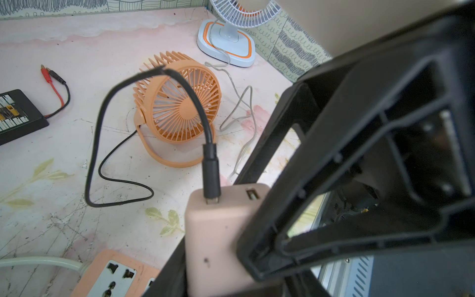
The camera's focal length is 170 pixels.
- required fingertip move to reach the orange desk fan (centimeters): 10 to the left, then 2 up, then 18 forward
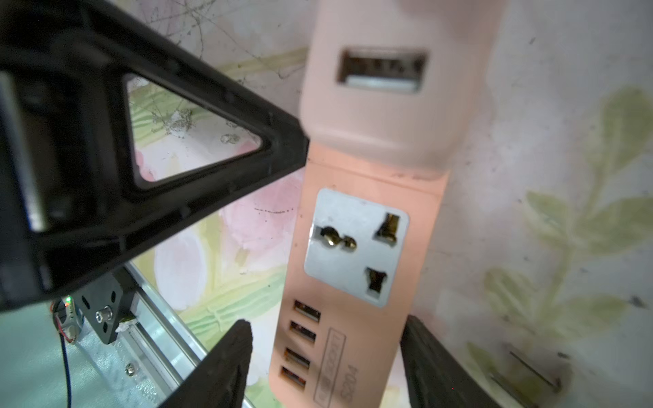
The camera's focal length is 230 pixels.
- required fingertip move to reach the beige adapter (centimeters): 2 to the right, then 4 up, then 0 forward
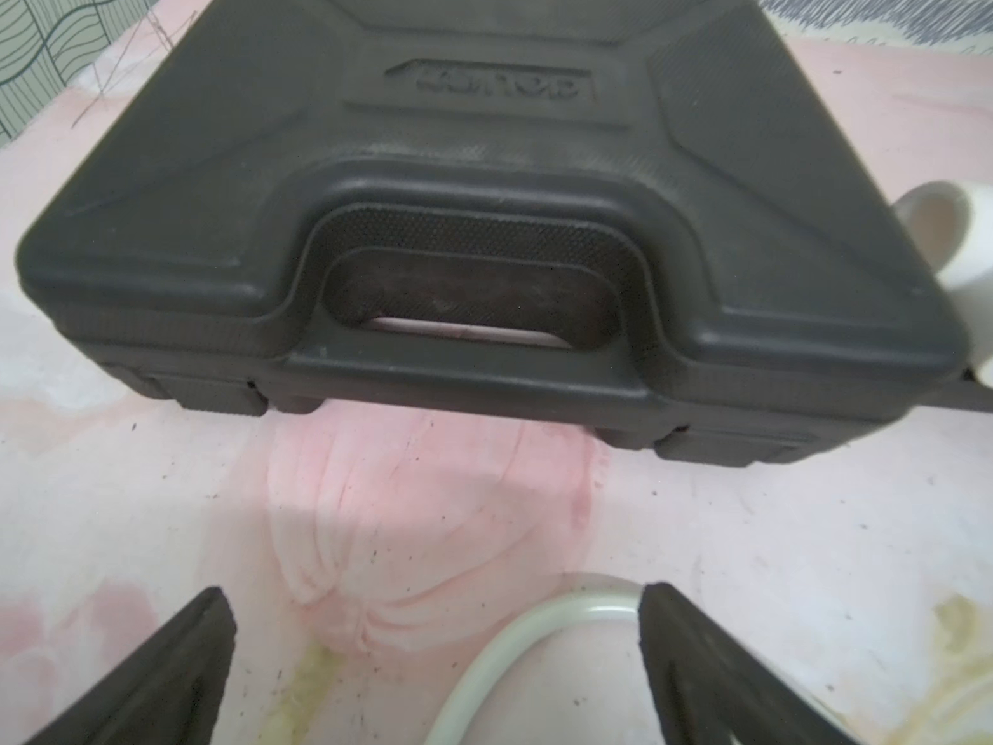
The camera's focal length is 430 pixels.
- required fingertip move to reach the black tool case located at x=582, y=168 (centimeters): 4 to the right, then 8 up, then 6 forward
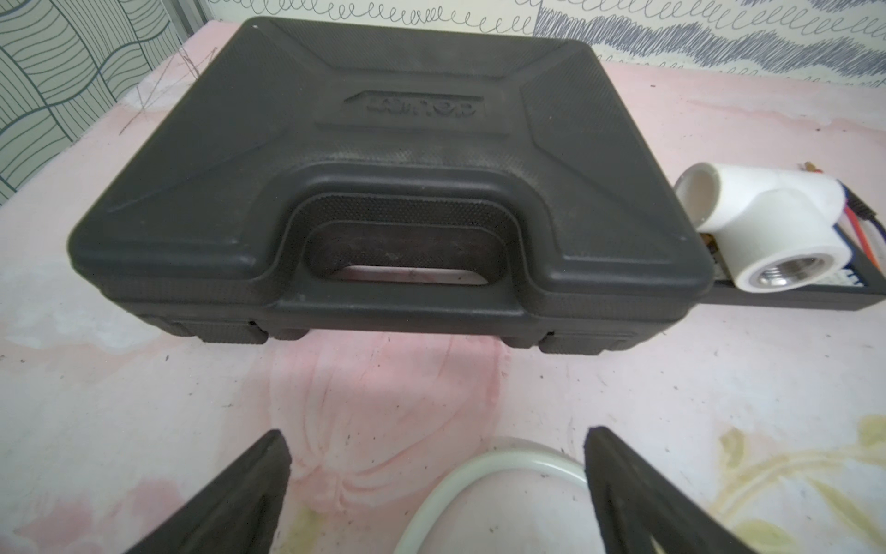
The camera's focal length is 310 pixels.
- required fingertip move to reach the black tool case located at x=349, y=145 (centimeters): 4 to the left, then 7 up, then 8 forward
